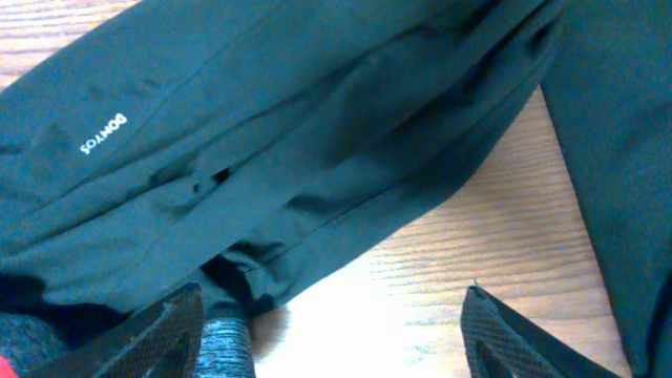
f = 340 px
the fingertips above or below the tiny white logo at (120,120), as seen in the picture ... Below
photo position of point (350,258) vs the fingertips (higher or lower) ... Higher
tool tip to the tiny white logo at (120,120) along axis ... 0.164m
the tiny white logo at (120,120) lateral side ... Left
